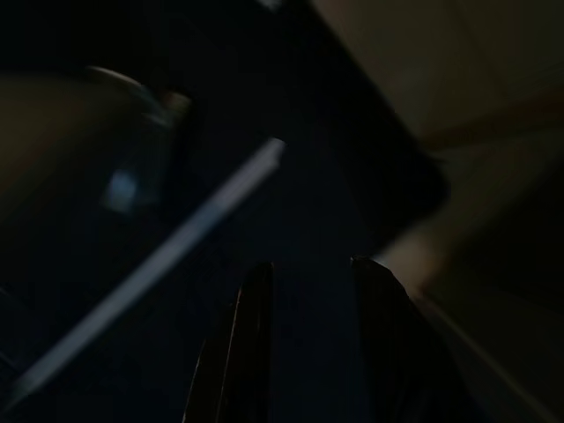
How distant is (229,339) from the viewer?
0.237ft

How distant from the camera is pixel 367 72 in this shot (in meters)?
0.58

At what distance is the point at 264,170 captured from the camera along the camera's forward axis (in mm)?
585

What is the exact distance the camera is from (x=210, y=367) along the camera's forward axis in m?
0.07

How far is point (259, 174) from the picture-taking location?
585mm

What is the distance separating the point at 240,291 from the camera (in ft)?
0.29

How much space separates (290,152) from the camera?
1.927 feet

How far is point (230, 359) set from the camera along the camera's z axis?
68mm
